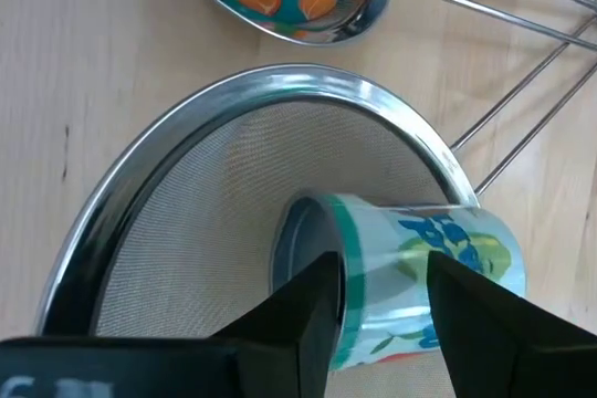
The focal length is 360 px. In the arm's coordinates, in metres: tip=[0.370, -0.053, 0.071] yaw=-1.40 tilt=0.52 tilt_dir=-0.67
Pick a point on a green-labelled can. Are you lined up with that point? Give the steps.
Green-labelled can: at (417, 271)
Going straight down, the gripper lands at: (381, 265)
Error right in the image ≈ 0.010 m
Error up in the image ≈ -0.002 m
Image right, in the arm's axes = (cos(yaw), sin(yaw)) = (cos(-1.40), sin(-1.40)) = (0.170, -0.985)
Image up, in the arm's axes = (-sin(yaw), cos(yaw)) = (0.985, 0.170)
Move = error right * image right + error up * image up = 0.010 * (0.170, -0.985) + (-0.002) * (0.985, 0.170) = (0.000, -0.010) m
New position = tip + move = (0.370, -0.053) + (0.000, -0.010) = (0.370, -0.063) m
Distance to move = sqrt(0.000^2 + (-0.010)^2) = 0.010 m
Lined up (within 0.02 m)? 0.010 < 0.02, so yes
